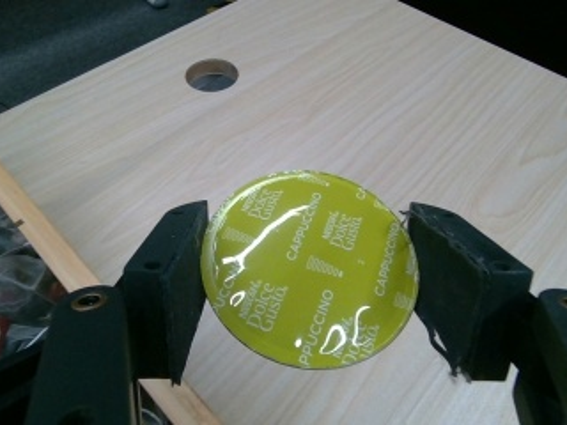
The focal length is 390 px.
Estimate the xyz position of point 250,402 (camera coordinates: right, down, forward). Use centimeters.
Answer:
(-1.8, 10.3, 20.8)

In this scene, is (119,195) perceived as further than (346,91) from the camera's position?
No

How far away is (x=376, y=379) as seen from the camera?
8.56 inches

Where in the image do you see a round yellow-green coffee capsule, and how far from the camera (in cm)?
[309, 266], 8.1 cm

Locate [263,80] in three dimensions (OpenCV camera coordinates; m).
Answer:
(-0.019, -0.124, 0.362)

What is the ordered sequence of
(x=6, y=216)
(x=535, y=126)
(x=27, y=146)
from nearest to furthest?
(x=6, y=216) → (x=27, y=146) → (x=535, y=126)

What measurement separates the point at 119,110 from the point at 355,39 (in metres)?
0.248

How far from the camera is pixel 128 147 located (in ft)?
1.013

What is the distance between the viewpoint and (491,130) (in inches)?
13.24

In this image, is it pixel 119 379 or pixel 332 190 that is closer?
pixel 119 379

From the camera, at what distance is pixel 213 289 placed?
0.079 m

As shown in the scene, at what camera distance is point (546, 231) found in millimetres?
280

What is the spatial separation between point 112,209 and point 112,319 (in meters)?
0.235

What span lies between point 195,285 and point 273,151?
23.8cm

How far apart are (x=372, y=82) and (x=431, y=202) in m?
0.142

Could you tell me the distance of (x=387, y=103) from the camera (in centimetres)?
35.0

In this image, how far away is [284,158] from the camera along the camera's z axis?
12.13 inches

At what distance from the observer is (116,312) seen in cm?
6.2
